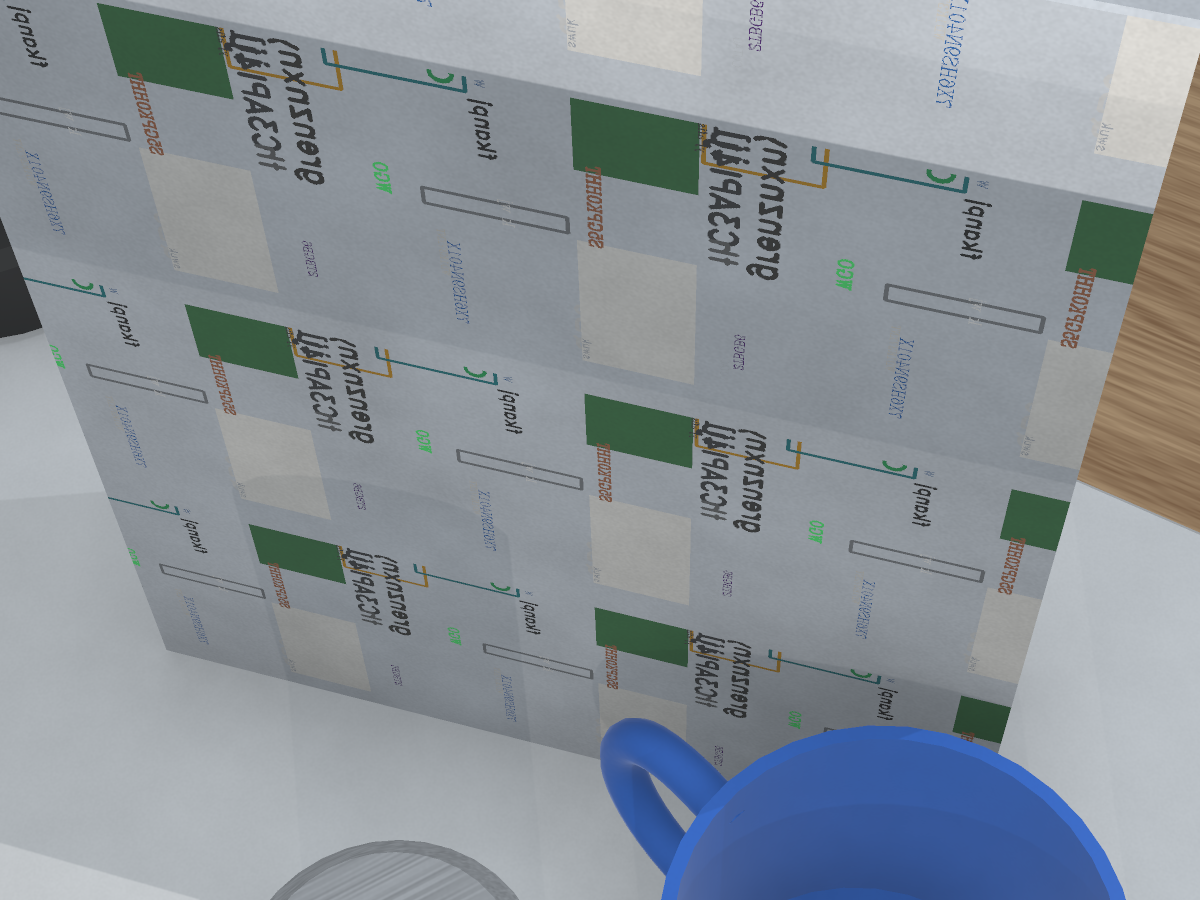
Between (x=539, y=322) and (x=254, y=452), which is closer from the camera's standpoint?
(x=539, y=322)

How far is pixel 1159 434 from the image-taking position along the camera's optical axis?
1.486 meters

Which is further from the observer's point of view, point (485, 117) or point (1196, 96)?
point (1196, 96)

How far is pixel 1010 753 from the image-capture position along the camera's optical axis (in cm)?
53.6

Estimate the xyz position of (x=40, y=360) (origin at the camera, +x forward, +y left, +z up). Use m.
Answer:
(0.608, 0.153, 0.025)

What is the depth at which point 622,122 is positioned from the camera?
34.4 centimetres

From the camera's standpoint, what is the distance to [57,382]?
1.981ft

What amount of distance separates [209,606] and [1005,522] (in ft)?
0.687

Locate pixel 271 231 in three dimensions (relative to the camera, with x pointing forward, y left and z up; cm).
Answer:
(39.5, 5.8, 3.9)

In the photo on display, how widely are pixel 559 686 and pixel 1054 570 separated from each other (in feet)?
0.453

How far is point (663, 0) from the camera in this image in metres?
0.320

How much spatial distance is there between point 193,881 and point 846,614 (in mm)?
177

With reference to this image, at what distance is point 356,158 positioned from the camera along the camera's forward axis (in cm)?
37.0

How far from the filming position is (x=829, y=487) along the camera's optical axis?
1.349 ft

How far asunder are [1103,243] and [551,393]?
11.6 cm

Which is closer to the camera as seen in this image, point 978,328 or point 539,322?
point 978,328

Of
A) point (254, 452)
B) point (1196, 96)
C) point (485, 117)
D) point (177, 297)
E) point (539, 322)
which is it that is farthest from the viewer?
point (1196, 96)

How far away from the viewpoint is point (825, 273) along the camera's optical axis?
0.360m

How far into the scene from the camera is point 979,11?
30.4cm

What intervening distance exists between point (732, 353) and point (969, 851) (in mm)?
152

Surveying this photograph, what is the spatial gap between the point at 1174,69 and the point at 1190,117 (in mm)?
1399

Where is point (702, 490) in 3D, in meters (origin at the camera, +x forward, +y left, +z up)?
(0.424, -0.020, -0.008)

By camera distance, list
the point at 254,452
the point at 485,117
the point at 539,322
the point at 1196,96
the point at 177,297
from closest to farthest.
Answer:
the point at 485,117
the point at 539,322
the point at 177,297
the point at 254,452
the point at 1196,96
